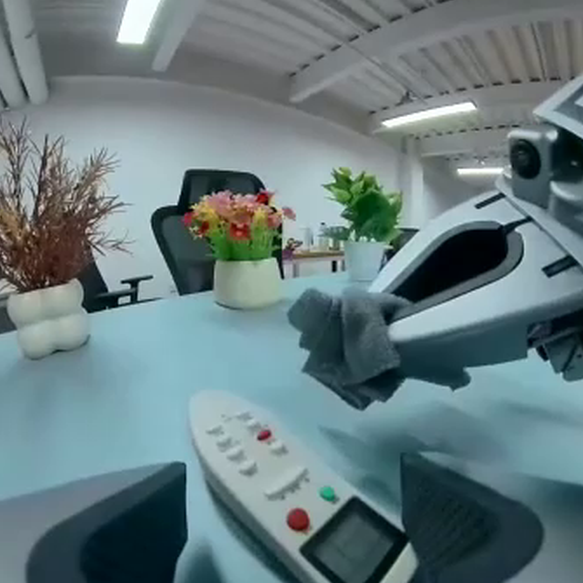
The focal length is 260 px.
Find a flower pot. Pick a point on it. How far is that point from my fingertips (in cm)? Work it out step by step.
Where the fingertips would meet: pixel (312, 451), depth: about 11.0 cm
Flower pot: pixel (244, 282), depth: about 41.5 cm
Ahead = object depth - fingertip depth = 41.5 - 11.0 = 30.5 cm
Right of the fingertips: about -8.8 cm
Down from the fingertips: about -13.0 cm
Total distance = sqrt(ahead^2 + right^2 + down^2) = sqrt(30.5^2 + (-8.8)^2 + (-13.0)^2) = 34.3 cm
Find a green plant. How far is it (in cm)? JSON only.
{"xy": [371, 211], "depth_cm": 61.2}
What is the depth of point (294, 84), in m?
2.63
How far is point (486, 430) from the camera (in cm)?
15.1
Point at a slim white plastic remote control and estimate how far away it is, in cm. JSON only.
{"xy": [305, 493], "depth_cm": 9.1}
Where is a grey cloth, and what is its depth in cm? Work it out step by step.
Position in the image: (343, 333)
Edge pixels: (366, 291), (389, 397)
Span in the image = sqrt((389 - 366)^2 + (397 - 291)^2) = 108 px
Real span: about 5.2 cm
Distance from the camera = focal length * real span / span in the image = 260 * 5.2 / 108 = 12.5 cm
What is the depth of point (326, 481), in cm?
9.7
